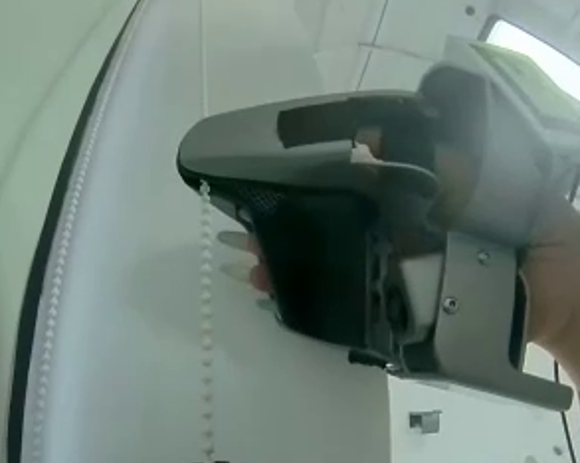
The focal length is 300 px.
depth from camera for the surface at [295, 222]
I'd say 129 mm.
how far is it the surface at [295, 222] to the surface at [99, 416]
Close to 153 mm.
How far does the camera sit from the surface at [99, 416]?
It's 124 mm away.
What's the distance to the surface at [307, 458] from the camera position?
I'd estimate 134 mm.
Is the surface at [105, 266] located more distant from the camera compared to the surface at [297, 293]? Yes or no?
yes
